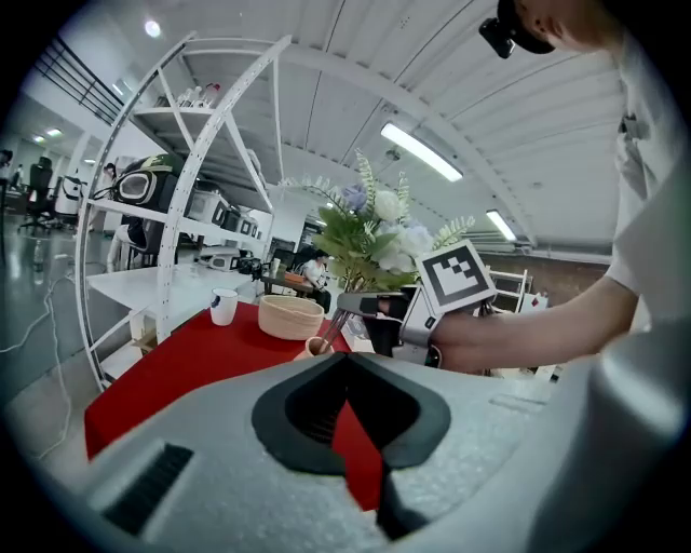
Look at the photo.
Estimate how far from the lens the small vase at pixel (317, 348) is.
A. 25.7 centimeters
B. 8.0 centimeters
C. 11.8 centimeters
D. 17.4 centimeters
A. 25.7 centimeters
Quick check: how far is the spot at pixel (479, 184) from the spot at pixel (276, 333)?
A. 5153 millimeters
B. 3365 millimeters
B. 3365 millimeters
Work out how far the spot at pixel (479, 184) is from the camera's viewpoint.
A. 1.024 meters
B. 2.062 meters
B. 2.062 meters
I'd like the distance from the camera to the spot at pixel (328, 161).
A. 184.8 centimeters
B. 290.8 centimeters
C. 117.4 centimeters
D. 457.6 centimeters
B. 290.8 centimeters
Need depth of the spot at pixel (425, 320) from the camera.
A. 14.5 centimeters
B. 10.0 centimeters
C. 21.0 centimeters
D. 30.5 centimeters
A. 14.5 centimeters
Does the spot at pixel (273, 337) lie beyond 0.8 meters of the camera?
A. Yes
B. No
B. No
